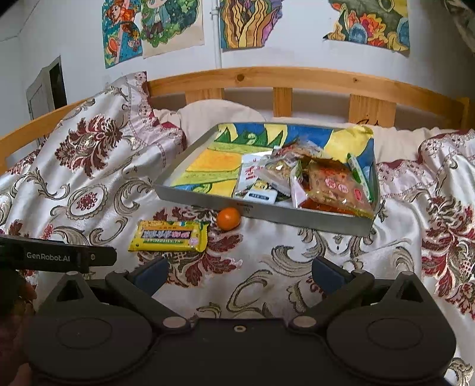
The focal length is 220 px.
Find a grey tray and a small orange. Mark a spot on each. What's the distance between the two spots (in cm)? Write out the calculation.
Grey tray: at (208, 197), depth ≈ 32.0 cm
Small orange: at (228, 218), depth ≈ 29.1 cm
Difference in the image plane ≈ 4.1 cm
Depth difference = 32.0 − 29.1 = 2.9 cm
Total distance = √(difference in the image plane² + depth difference²) = √(4.1² + 2.9²) = 5.0 cm
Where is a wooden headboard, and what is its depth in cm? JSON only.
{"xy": [297, 80], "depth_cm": 45.3}
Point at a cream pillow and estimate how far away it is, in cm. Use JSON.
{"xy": [220, 114], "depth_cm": 53.7}
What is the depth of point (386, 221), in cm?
24.3
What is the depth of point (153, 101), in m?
0.64
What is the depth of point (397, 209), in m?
0.25
